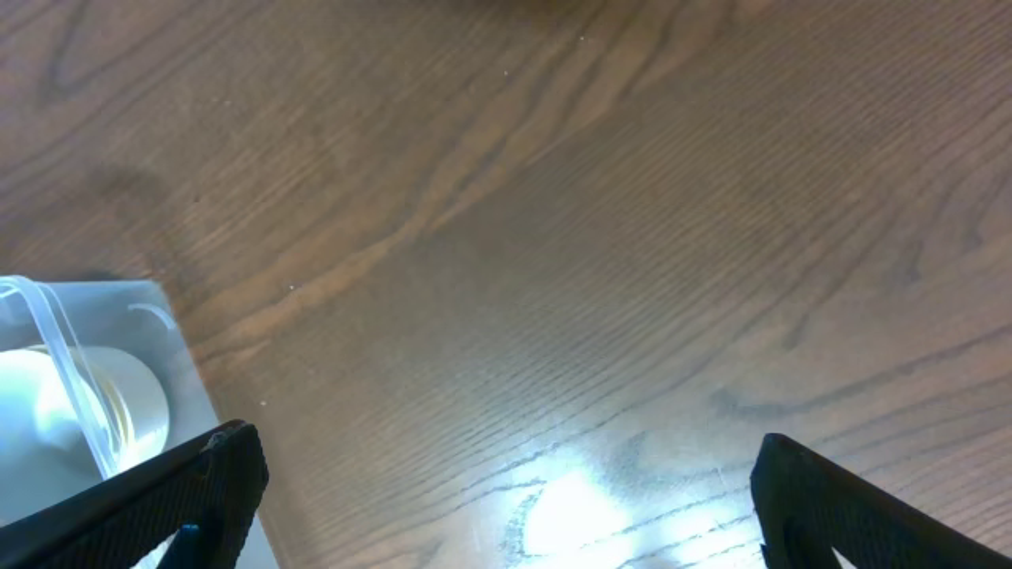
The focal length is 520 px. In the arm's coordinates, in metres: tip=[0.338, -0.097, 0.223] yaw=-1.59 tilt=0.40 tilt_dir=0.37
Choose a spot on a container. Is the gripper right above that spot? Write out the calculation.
Container: at (83, 348)
Spot straight below the gripper: (561, 314)
Offset right in the picture ≈ -0.252 m
Offset up in the picture ≈ -0.014 m
Picture right, in the arm's axes = (cos(yaw), sin(yaw)) = (cos(-1.59), sin(-1.59)) = (-0.019, -1.000)
Picture up, in the arm's axes = (-sin(yaw), cos(yaw)) = (1.000, -0.019)
Move = offset right × picture right + offset up × picture up = -0.252 × (-0.019, -1.000) + (-0.014) × (1.000, -0.019) = (-0.009, 0.252) m
Target = tip + move = (0.338, -0.097) + (-0.009, 0.252) = (0.329, 0.155) m
Distance to move = √((-0.009)² + 0.252²) = 0.252 m
Lined up (within 0.02 m)? 0.252 ≥ 0.02, so no
